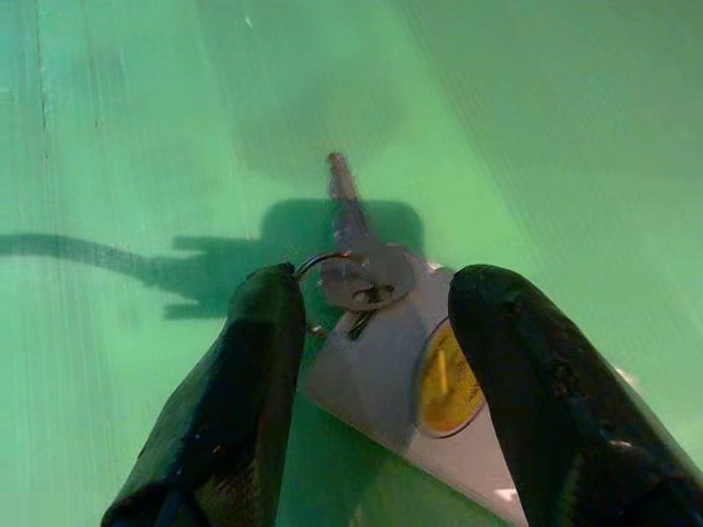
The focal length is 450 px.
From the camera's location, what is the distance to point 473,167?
0.456 feet

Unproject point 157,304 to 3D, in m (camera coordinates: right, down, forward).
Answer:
(-0.050, 0.011, 0.113)

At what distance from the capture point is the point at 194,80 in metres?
0.140

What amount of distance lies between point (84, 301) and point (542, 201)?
13.2 centimetres

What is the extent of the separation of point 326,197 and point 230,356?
0.070 meters

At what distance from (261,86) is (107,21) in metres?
0.057

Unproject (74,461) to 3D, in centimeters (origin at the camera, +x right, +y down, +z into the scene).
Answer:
(-6.2, 4.4, 9.7)

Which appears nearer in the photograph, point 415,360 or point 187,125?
point 415,360

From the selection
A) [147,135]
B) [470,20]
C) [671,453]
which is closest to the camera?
[671,453]

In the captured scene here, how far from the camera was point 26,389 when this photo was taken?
102 millimetres

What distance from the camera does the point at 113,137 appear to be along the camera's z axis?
0.129 meters

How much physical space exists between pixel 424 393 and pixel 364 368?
0.015m

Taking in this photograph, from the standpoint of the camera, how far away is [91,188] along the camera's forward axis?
0.123 metres

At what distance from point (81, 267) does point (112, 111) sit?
0.165 feet

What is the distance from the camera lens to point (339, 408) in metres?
0.105

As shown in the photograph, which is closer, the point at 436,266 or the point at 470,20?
the point at 436,266

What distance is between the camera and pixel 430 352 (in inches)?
4.28

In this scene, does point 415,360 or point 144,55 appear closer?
point 415,360

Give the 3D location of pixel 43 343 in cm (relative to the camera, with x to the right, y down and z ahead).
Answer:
(-7.5, 2.0, 10.6)

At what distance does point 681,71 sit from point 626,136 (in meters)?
0.043

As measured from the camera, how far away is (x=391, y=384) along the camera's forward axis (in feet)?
0.347

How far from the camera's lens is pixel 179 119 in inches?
5.27

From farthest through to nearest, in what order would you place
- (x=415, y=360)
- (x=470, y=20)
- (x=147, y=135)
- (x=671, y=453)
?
(x=470, y=20), (x=147, y=135), (x=415, y=360), (x=671, y=453)
